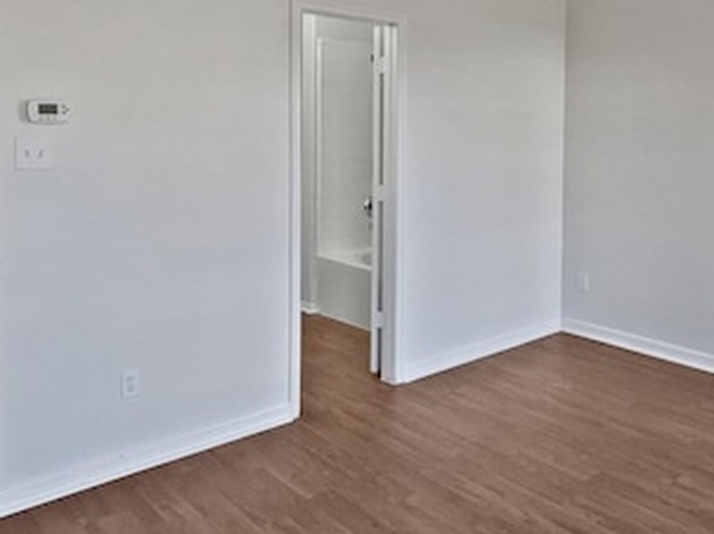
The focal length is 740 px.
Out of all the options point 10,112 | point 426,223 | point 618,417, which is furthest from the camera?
point 426,223

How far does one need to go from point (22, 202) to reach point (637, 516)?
107 inches

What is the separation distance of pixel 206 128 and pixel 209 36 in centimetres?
41

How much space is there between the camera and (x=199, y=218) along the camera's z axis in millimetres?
3566

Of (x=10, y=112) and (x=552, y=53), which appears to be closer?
(x=10, y=112)

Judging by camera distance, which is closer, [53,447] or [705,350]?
[53,447]

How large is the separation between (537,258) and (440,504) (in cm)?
258

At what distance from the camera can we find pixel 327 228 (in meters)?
6.19

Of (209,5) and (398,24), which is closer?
(209,5)

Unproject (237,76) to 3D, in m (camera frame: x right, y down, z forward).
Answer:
(-0.53, -0.89, 3.59)

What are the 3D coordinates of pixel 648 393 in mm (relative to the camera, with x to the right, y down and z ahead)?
(1715, 743, 4109)

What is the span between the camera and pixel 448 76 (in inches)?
175

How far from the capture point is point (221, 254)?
365 cm

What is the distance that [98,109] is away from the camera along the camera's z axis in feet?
10.6

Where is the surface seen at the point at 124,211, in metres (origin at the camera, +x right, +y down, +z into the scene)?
(-0.96, -0.24, 3.35)

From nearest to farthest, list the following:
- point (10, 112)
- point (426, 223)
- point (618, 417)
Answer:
point (10, 112) → point (618, 417) → point (426, 223)

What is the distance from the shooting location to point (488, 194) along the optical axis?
4.79 m

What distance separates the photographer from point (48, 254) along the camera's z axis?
10.5 feet

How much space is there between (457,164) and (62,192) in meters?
2.28

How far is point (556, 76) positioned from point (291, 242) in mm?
2476

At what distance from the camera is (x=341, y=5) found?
3897 millimetres

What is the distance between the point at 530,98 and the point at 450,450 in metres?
2.59

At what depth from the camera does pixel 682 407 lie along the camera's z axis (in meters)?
3.87
